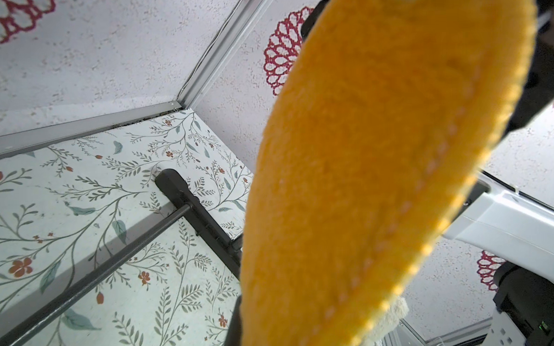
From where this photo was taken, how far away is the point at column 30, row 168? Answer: ~23.7 cm.
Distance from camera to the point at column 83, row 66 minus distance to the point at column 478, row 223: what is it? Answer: ~6.5 cm.
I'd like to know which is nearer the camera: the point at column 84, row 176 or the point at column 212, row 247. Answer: The point at column 84, row 176.
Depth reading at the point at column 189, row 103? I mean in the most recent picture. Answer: ~59.1 cm.
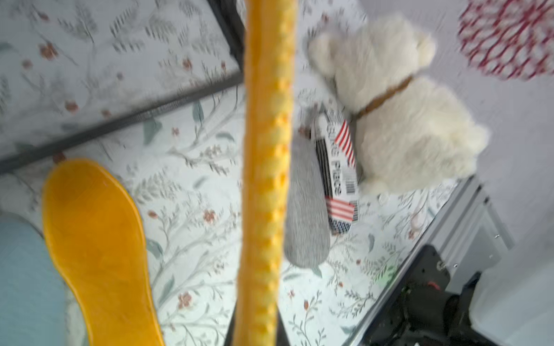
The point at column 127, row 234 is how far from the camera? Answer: ~22.9 cm.
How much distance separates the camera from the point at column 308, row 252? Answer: ~29.3 cm.
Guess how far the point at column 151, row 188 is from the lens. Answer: ~25.1 cm.
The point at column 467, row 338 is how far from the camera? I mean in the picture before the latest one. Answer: ~74.2 cm.
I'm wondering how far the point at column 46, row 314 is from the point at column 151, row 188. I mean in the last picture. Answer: ~13.5 cm.
